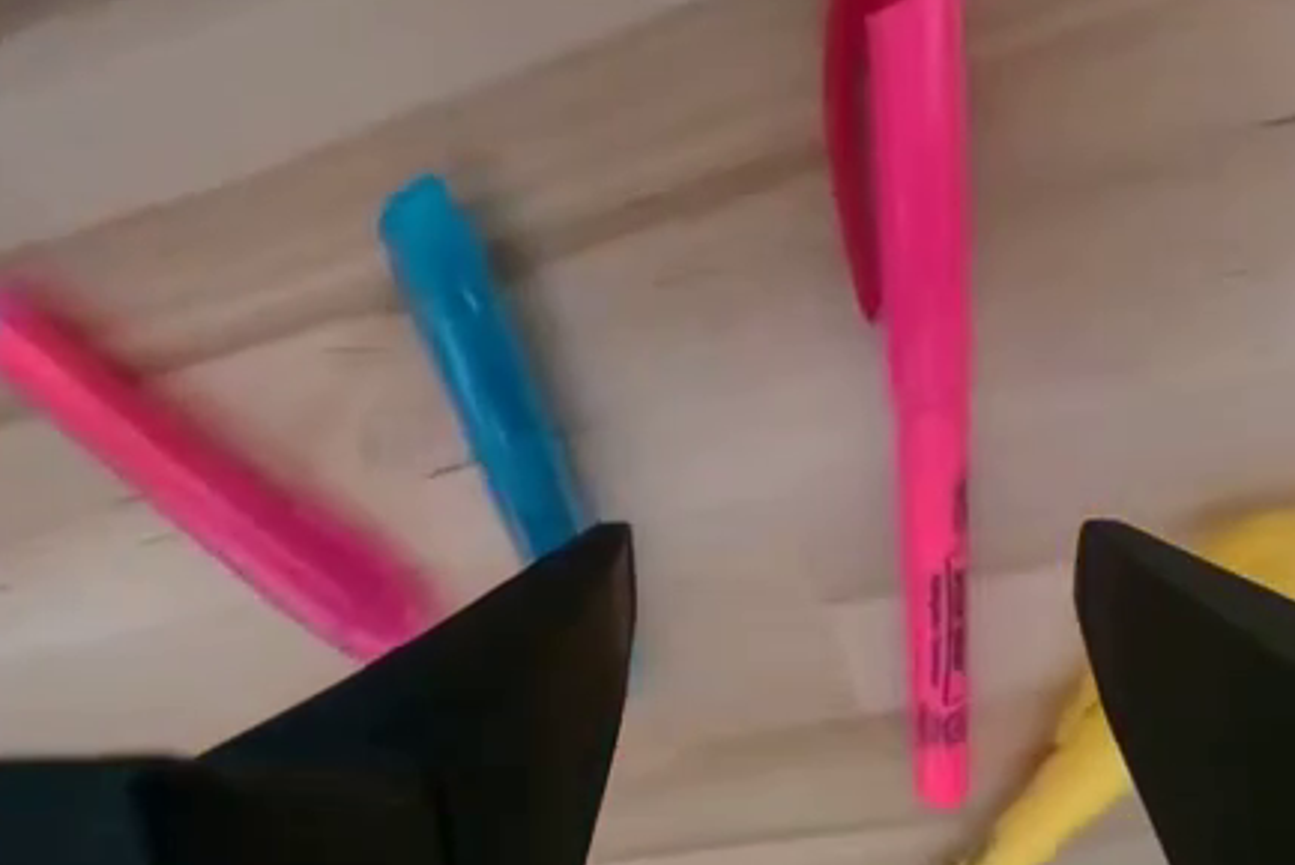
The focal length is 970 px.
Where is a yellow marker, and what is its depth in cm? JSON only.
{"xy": [1284, 546], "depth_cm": 13.7}
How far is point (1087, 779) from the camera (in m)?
0.156
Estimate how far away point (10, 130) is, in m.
0.135
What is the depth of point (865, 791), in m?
0.169
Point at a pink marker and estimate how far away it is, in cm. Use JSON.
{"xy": [321, 570], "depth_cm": 15.5}
